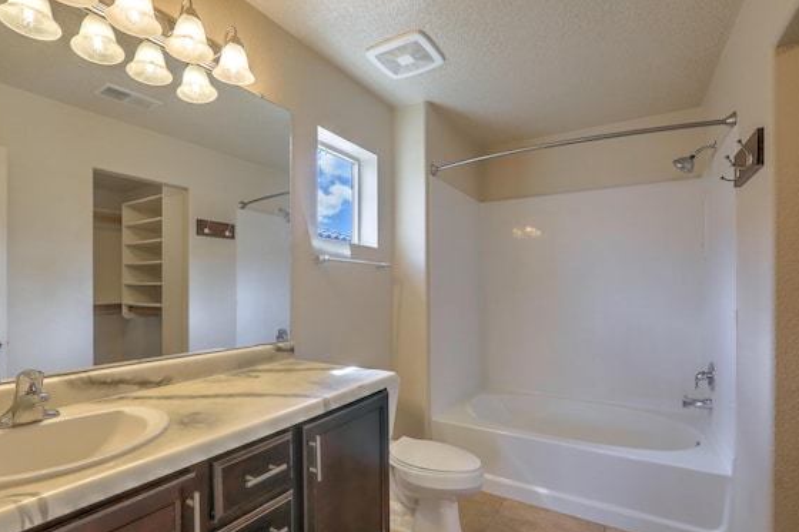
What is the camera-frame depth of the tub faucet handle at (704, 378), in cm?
233.8
